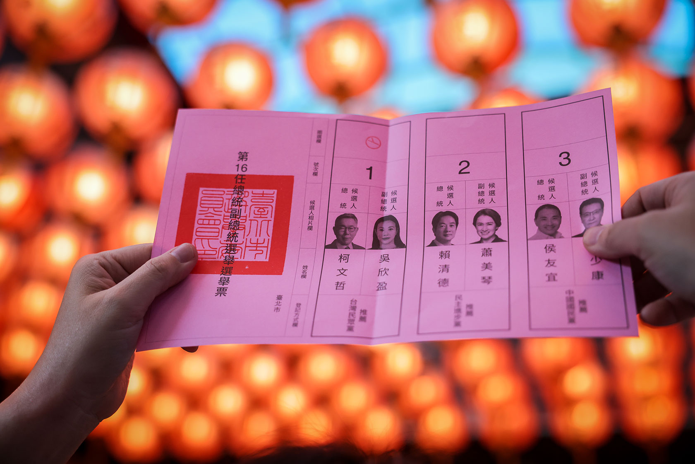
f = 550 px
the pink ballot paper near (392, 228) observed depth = 32.0 cm.
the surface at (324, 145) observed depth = 34.0 cm.
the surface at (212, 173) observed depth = 33.3 cm.
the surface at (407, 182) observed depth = 32.9 cm.
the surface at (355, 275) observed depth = 31.1 cm.
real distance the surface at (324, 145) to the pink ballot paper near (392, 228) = 6.9 cm.
